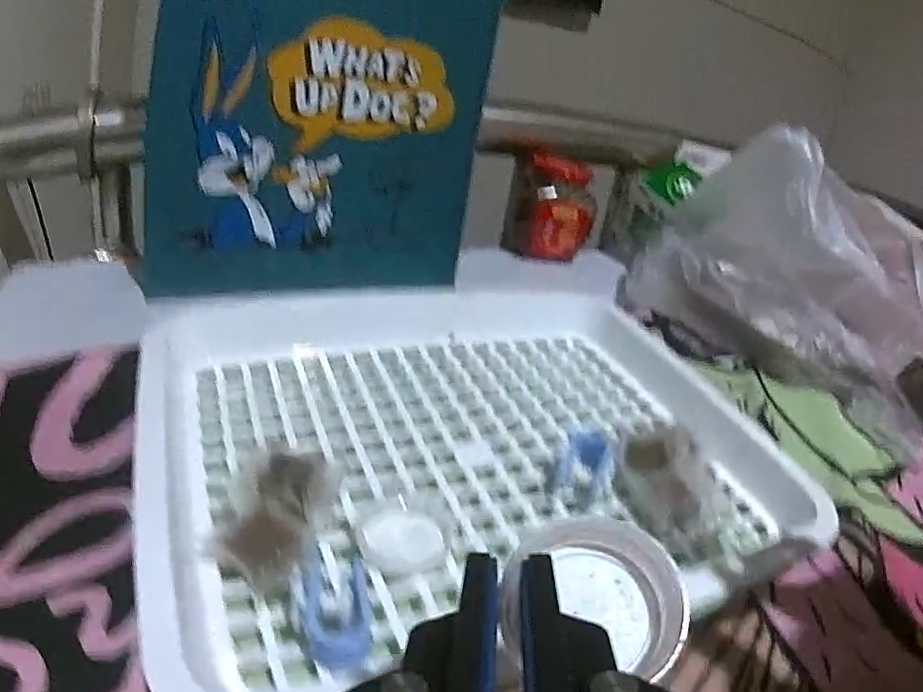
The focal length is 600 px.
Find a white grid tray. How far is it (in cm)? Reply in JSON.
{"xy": [454, 396], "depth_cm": 33.5}
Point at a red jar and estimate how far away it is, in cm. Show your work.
Location: (551, 213)
Edge pixels: (510, 198), (595, 217)
Span in pixels = sqrt((595 - 510)^2 + (217 - 198)^2) = 87 px
Physical span ≈ 8.6 cm
Distance from the camera = focal length * physical span / span in pixels = 600 * 8.6 / 87 = 59.3 cm
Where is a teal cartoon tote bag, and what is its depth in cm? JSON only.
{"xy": [319, 72], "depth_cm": 36.5}
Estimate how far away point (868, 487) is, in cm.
36.3
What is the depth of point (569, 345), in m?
0.416
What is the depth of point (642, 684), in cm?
8.1
